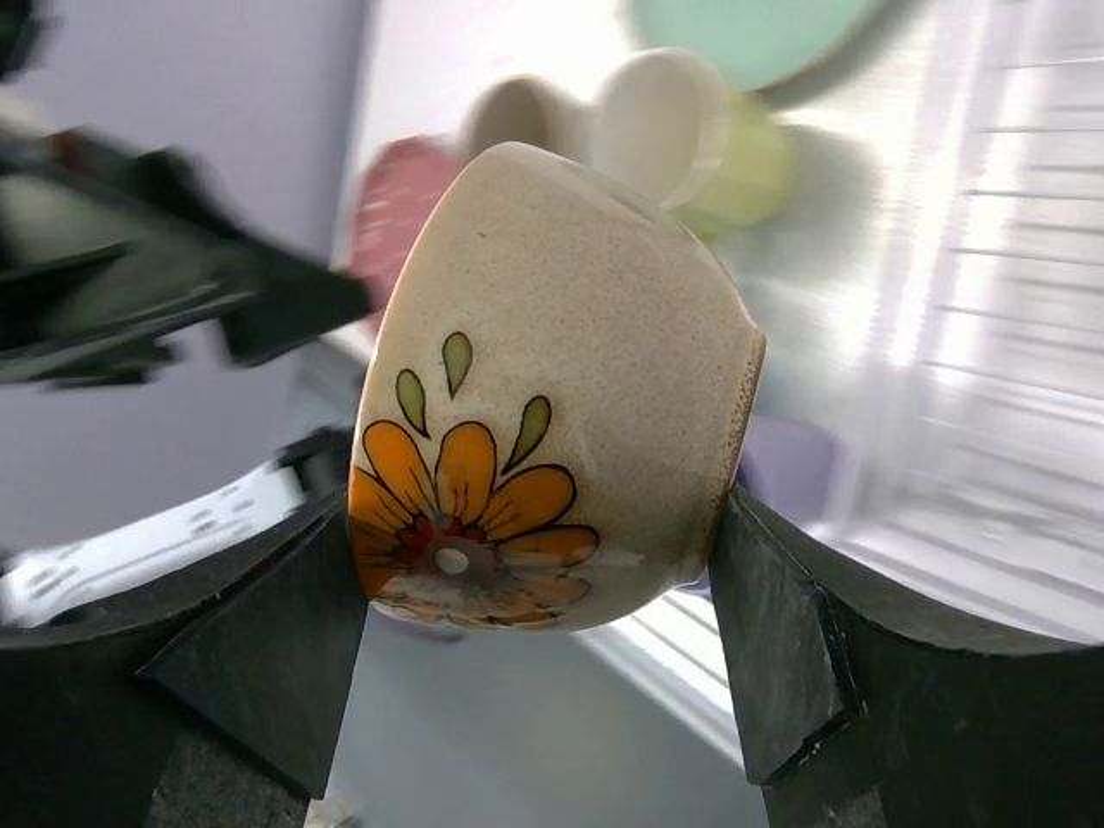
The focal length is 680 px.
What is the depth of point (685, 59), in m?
0.32
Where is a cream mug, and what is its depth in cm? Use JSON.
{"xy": [561, 380], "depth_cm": 11.9}
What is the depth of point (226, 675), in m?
0.08
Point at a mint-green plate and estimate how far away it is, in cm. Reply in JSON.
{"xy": [761, 42], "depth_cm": 40.3}
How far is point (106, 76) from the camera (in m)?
0.59
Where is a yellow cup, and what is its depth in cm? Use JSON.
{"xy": [692, 142], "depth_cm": 33.4}
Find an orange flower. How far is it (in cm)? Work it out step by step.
Position in the image: (461, 547)
Edge pixels: (350, 522), (586, 527)
Size in pixels = sqrt((586 - 350)^2 + (527 - 522)^2) = 236 px
True size ≈ 4.4 cm
Distance from the camera = focal length * true size / size in pixels = 680 * 4.4 / 236 = 12.7 cm
